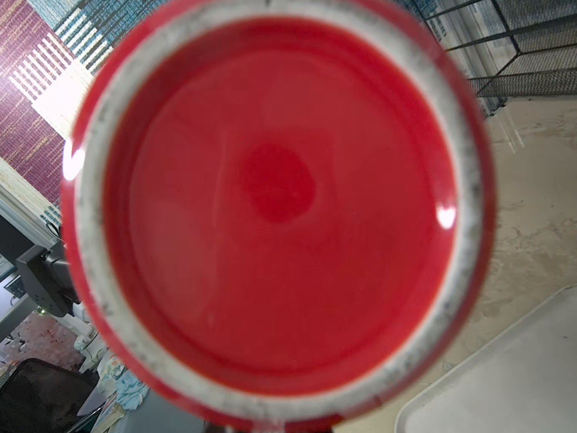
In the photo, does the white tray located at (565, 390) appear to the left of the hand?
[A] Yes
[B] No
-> B
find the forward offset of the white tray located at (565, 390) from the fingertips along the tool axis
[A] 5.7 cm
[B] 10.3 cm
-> B
